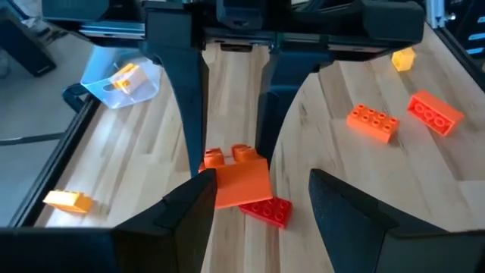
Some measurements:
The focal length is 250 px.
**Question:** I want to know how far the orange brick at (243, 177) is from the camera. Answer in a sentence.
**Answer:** In camera coordinates, the orange brick at (243, 177) has a depth of 12.7cm.

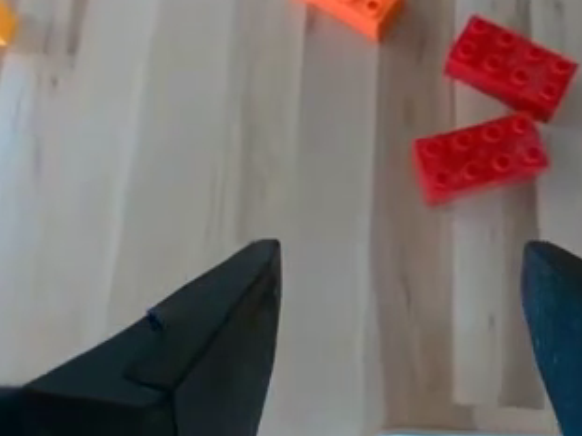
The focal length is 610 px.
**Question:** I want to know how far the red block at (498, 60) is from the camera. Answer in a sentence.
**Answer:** In camera coordinates, the red block at (498, 60) has a depth of 32.3cm.

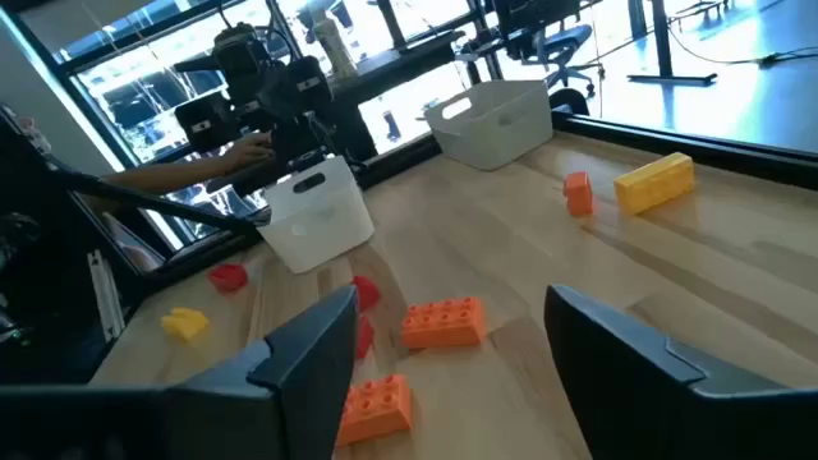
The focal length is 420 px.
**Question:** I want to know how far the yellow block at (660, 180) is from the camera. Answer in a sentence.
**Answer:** In camera coordinates, the yellow block at (660, 180) has a depth of 36.7cm.

